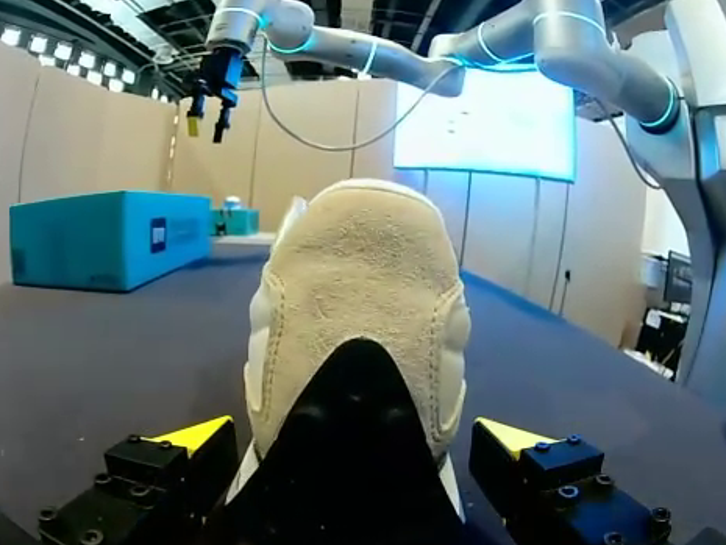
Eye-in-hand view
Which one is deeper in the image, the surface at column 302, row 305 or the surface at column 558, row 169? surface at column 558, row 169
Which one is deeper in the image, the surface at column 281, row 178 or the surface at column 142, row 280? surface at column 281, row 178
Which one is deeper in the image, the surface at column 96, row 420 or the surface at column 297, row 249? surface at column 96, row 420
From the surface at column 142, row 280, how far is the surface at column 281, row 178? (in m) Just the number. 2.061
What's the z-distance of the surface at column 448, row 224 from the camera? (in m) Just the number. 2.204
